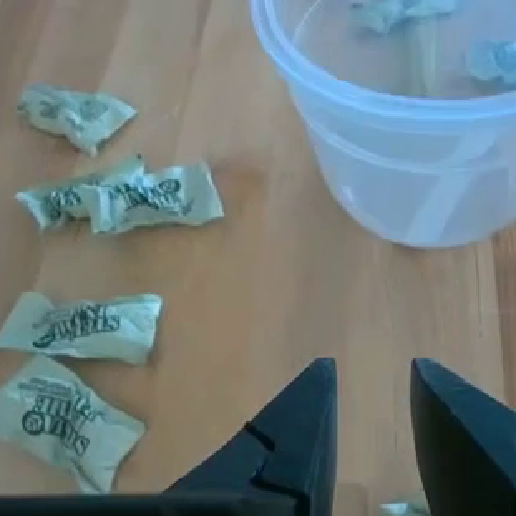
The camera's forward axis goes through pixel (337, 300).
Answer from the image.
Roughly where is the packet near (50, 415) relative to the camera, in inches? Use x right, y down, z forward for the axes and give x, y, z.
(-3.7, 1.6, 7.1)

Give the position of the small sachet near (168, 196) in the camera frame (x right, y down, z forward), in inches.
(-2.6, -1.6, 8.6)

